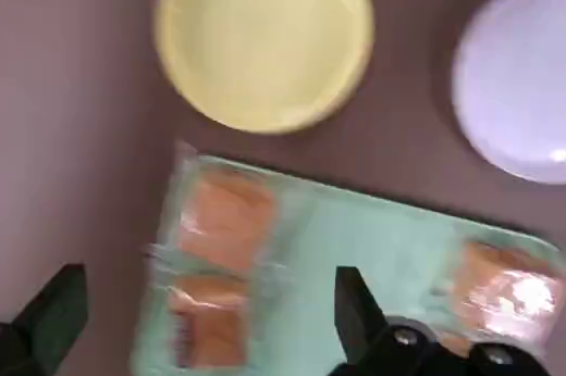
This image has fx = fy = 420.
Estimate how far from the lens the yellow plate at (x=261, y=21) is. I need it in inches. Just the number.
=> 15.2
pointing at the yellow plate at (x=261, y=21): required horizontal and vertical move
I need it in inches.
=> 1.1 to the right, 4.9 up
